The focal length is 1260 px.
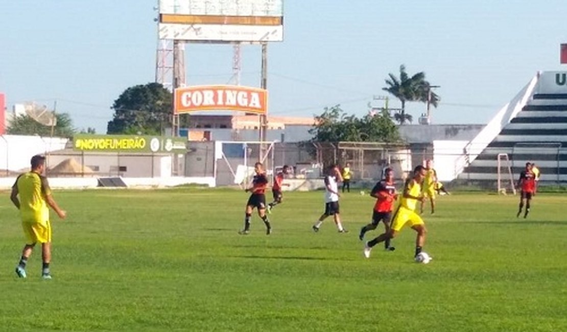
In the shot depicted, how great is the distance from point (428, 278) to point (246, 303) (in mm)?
4411

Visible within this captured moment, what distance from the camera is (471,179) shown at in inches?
3091

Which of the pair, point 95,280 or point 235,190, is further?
point 235,190

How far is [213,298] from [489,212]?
2901cm

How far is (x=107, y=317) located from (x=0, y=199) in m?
41.6

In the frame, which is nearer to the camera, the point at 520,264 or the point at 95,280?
the point at 95,280

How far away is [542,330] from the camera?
13.3m

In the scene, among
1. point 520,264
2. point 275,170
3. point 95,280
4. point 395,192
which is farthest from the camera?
point 275,170

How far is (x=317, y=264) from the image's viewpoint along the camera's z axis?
70.6ft

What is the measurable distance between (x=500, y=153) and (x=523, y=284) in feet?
202

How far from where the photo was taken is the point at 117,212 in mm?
41562

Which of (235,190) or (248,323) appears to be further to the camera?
(235,190)

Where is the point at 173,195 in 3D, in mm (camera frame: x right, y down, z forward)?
(-5453, 1455, 62531)

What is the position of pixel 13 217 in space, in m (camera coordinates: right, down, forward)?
(-8.20, 1.57, 38.28)

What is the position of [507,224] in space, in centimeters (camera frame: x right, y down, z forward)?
(632, 165, 3559)

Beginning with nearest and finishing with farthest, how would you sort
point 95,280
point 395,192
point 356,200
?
point 95,280, point 395,192, point 356,200

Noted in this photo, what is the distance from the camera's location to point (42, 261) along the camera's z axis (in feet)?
62.4

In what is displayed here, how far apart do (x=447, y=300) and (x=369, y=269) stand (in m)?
4.48

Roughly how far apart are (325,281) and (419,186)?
4.90 metres

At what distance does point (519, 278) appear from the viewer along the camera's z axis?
19047mm

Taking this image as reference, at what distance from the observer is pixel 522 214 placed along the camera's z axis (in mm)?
42188

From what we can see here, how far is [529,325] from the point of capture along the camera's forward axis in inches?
540

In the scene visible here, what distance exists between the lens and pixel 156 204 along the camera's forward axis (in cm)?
5003
